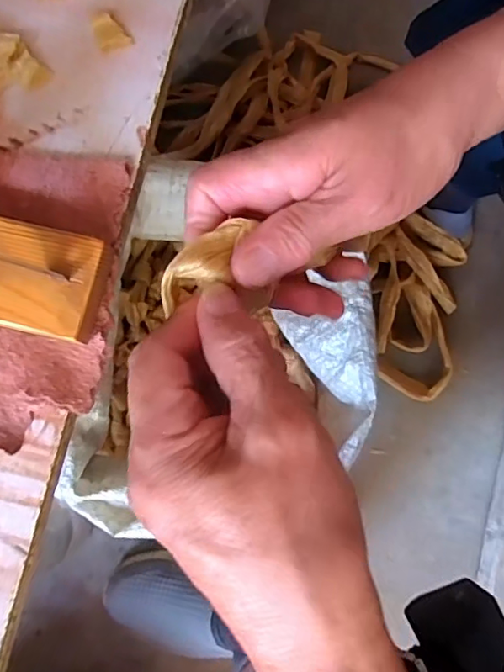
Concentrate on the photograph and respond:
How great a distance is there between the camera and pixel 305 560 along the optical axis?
0.168 metres

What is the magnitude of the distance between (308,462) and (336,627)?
4.7 centimetres

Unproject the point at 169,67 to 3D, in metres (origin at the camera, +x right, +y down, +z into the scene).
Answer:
(-0.044, -0.142, 0.267)

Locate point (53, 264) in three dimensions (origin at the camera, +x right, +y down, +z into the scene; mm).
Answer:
(-87, -32, 233)

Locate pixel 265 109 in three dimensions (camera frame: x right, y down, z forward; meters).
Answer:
(0.018, -0.309, 0.694)

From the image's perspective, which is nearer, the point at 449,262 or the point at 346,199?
the point at 346,199

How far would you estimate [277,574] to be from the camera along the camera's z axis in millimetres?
169

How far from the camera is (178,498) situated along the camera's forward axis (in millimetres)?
175

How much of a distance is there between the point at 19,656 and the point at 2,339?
1.921 ft

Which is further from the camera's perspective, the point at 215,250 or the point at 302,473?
the point at 215,250

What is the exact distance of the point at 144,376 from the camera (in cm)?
19.3

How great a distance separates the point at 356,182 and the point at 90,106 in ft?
0.491

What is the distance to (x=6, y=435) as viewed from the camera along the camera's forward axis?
244 mm

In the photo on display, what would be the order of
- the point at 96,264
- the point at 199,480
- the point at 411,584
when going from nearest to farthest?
the point at 199,480 → the point at 96,264 → the point at 411,584

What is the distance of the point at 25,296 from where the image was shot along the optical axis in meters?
0.232

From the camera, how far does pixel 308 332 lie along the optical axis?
47.6 cm

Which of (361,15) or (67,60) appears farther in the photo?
(361,15)

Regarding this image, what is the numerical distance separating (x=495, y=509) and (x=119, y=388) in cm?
48.3

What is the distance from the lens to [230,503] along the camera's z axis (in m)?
0.171

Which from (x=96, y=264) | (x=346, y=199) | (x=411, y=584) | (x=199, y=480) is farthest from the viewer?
(x=411, y=584)

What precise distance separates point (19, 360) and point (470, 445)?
0.613 metres

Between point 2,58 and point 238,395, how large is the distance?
216 mm

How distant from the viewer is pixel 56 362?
245mm
